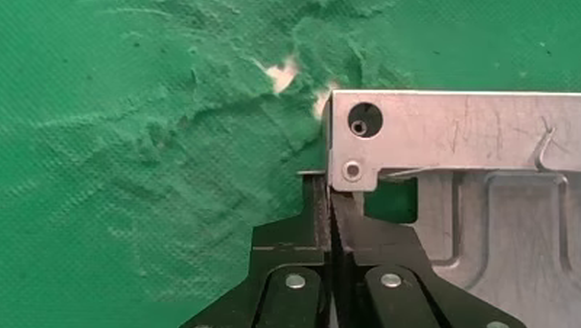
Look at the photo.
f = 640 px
Distance of point (267, 176) from the lens?
A) 6 inches B) 10 inches
A)
Guess how far point (424, 193) is from the lens.
A) 13 inches B) 3 inches C) 2 inches D) 6 inches
D)
How far back from the lens is point (575, 125)?
A) 3 inches B) 6 inches
B)
Which is the more faraway one, point (346, 253) or point (281, 31)?
A) point (281, 31) B) point (346, 253)
A)
distance camera point (423, 83)
A) 7 inches B) 4 inches
A)
Between point (424, 193) and point (7, 295), how far is it (inches)? A rough figure will do.
4 inches
Distance of point (7, 295) from the lens?
A) 11 inches B) 6 inches C) 2 inches D) 3 inches
B)
